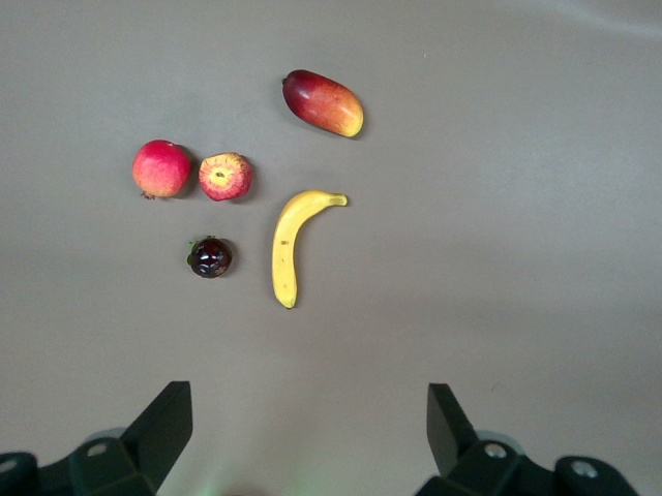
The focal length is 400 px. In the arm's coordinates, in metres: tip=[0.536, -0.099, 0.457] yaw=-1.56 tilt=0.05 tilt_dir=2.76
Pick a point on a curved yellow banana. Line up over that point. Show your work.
Curved yellow banana: at (306, 204)
Going straight down, the gripper lands at: (333, 253)
Offset right in the image ≈ -0.037 m
Offset up in the image ≈ 0.076 m
Image right, in the arm's axes = (cos(yaw), sin(yaw)) = (cos(-1.56), sin(-1.56)) = (0.011, -1.000)
Image up, in the arm's axes = (-sin(yaw), cos(yaw)) = (1.000, 0.011)
Move = offset right × image right + offset up × image up = -0.037 × (0.011, -1.000) + 0.076 × (1.000, 0.011) = (0.076, 0.038) m
Target = tip + move = (0.536, -0.099) + (0.076, 0.038) = (0.612, -0.061) m
Distance to move = √(0.076² + 0.038²) = 0.085 m
Already lined up (within 0.02 m)? 0.085 ≥ 0.02, so no
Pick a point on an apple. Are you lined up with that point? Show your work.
Apple: at (226, 175)
Going straight down, the gripper lands at: (333, 253)
Offset right in the image ≈ -0.143 m
Offset up in the image ≈ 0.118 m
Image right, in the arm's axes = (cos(yaw), sin(yaw)) = (cos(-1.56), sin(-1.56)) = (0.011, -1.000)
Image up, in the arm's axes = (-sin(yaw), cos(yaw)) = (1.000, 0.011)
Move = offset right × image right + offset up × image up = -0.143 × (0.011, -1.000) + 0.118 × (1.000, 0.011) = (0.116, 0.144) m
Target = tip + move = (0.536, -0.099) + (0.116, 0.144) = (0.652, 0.045) m
Distance to move = √(0.116² + 0.144²) = 0.185 m
Lined up (within 0.02 m)? 0.185 ≥ 0.02, so no
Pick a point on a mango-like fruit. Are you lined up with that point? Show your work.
Mango-like fruit: at (318, 100)
Going straight down, the gripper lands at: (333, 253)
Offset right in the image ≈ -0.016 m
Offset up in the image ≈ 0.212 m
Image right, in the arm's axes = (cos(yaw), sin(yaw)) = (cos(-1.56), sin(-1.56)) = (0.011, -1.000)
Image up, in the arm's axes = (-sin(yaw), cos(yaw)) = (1.000, 0.011)
Move = offset right × image right + offset up × image up = -0.016 × (0.011, -1.000) + 0.212 × (1.000, 0.011) = (0.212, 0.018) m
Target = tip + move = (0.536, -0.099) + (0.212, 0.018) = (0.748, -0.081) m
Distance to move = √(0.212² + 0.018²) = 0.213 m
Lined up (within 0.02 m)? 0.213 ≥ 0.02, so no
